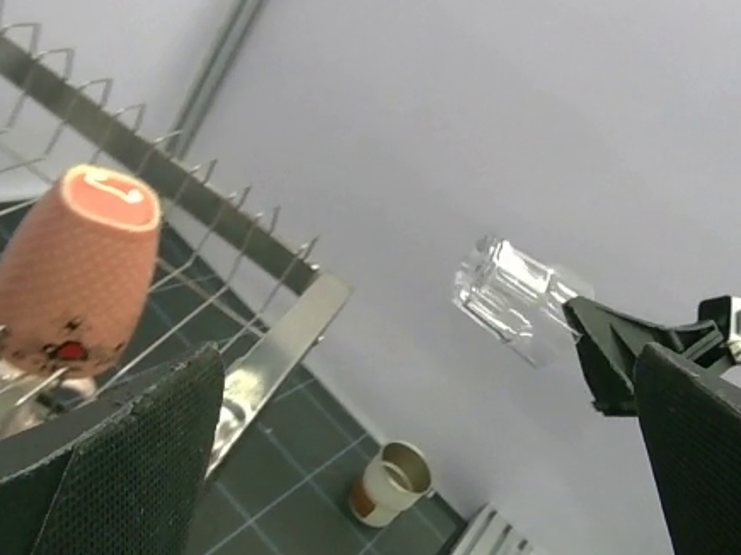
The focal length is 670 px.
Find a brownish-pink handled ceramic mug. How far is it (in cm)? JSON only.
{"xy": [68, 288], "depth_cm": 29.1}
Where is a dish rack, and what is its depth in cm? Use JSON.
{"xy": [72, 118], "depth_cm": 45.8}
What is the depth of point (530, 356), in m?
0.513
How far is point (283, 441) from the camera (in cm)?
83.5
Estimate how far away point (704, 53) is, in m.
0.729
